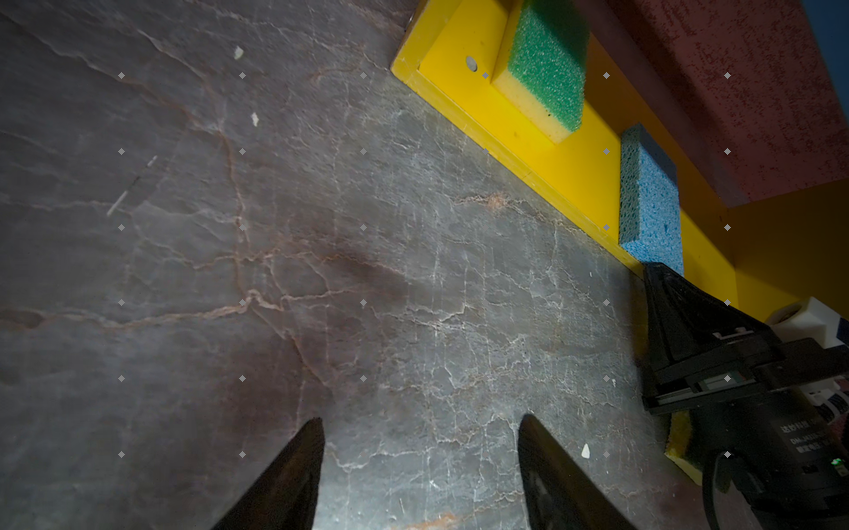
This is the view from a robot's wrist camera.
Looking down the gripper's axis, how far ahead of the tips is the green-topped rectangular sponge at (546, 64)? around 17.5 centimetres
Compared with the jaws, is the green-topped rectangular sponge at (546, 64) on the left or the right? right
